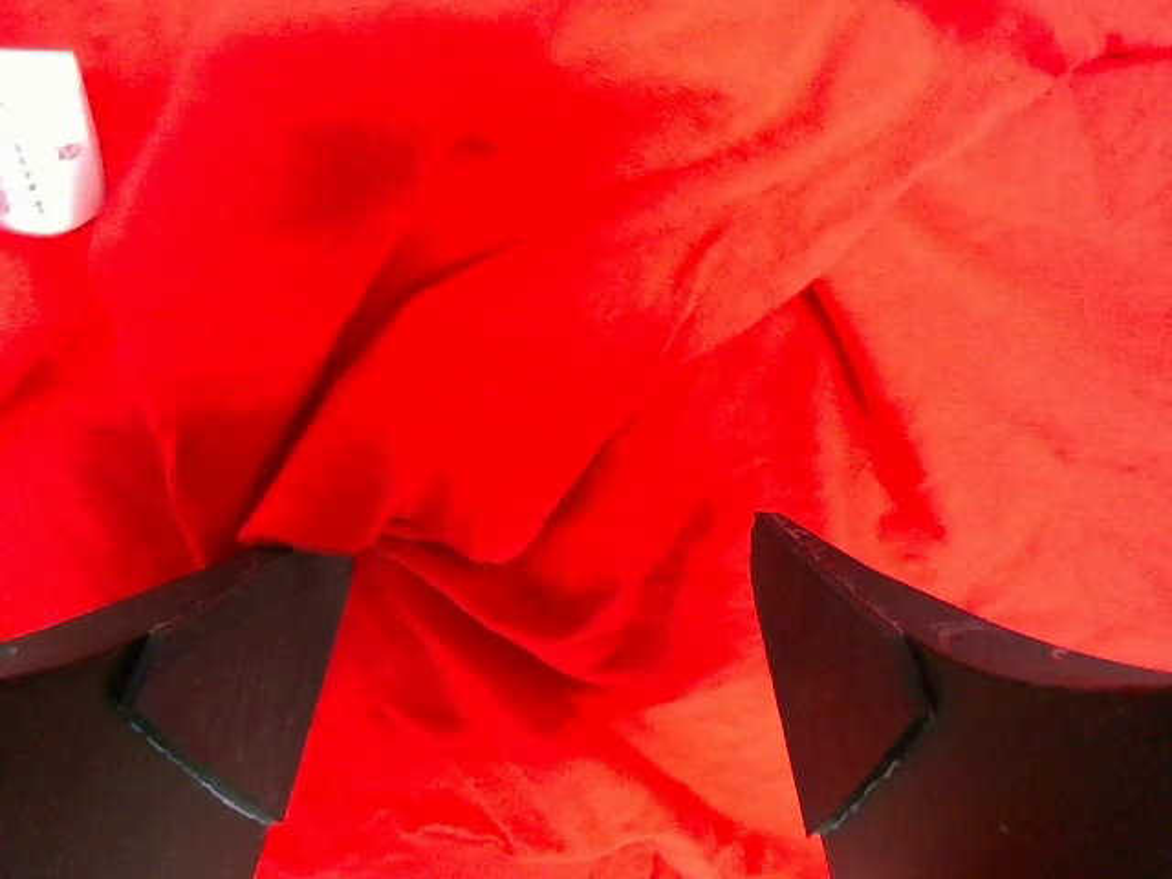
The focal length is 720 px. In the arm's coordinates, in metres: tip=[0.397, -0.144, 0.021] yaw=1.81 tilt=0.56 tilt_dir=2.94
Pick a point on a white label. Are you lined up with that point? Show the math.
White label: at (50, 163)
Where the gripper would land: (546, 527)
Gap right in the image ≈ -0.074 m
Gap up in the image ≈ 0.072 m
Image right, in the arm's axes = (cos(yaw), sin(yaw)) = (cos(1.81), sin(1.81)) = (-0.237, 0.972)
Image up, in the arm's axes = (-sin(yaw), cos(yaw)) = (-0.972, -0.237)
Move = gap right × image right + gap up × image up = -0.074 × (-0.237, 0.972) + 0.072 × (-0.972, -0.237) = (-0.052, -0.089) m
New position = tip + move = (0.397, -0.144) + (-0.052, -0.089) = (0.345, -0.233) m
Length of the move = √((-0.052)² + (-0.089)²) = 0.103 m
Lined up (within 0.02 m)? 0.103 ≥ 0.02, so no
